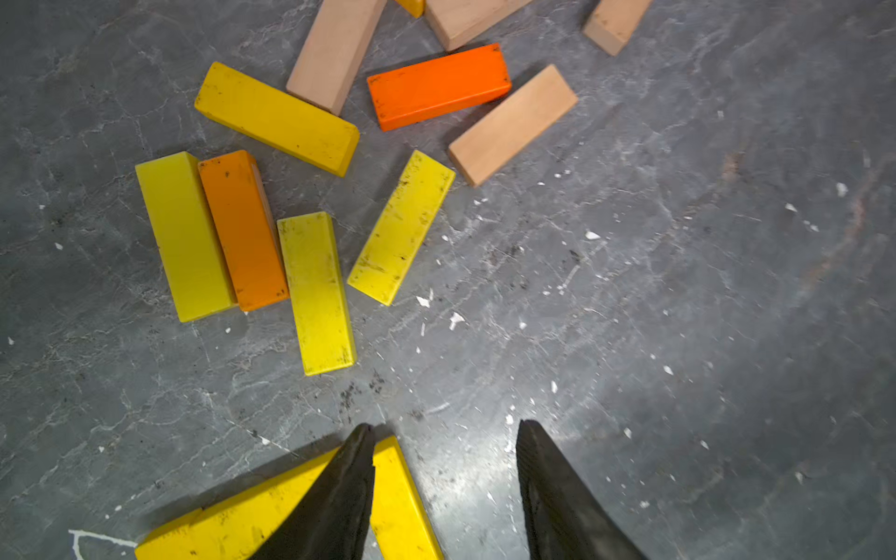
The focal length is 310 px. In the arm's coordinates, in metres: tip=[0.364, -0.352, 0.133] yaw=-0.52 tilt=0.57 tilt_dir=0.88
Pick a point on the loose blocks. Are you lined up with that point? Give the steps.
Loose blocks: pixel (315, 291)
Where the gripper would land: (429, 366)
Gap right in the picture ≈ -0.069 m
Gap up in the picture ≈ 0.046 m
Picture right, in the arm's axes = (cos(yaw), sin(yaw)) = (cos(-0.52), sin(-0.52)) = (0.868, -0.497)
Picture up, in the arm's axes = (-sin(yaw), cos(yaw)) = (0.497, 0.868)
Move = gap right × picture right + gap up × picture up = -0.069 × (0.868, -0.497) + 0.046 × (0.497, 0.868) = (-0.037, 0.074) m
Target = tip + move = (0.364, -0.352) + (-0.037, 0.074) = (0.327, -0.278) m
Length of the move = √((-0.037)² + 0.074²) = 0.083 m
Lined up (within 0.02 m)? 0.083 ≥ 0.02, so no
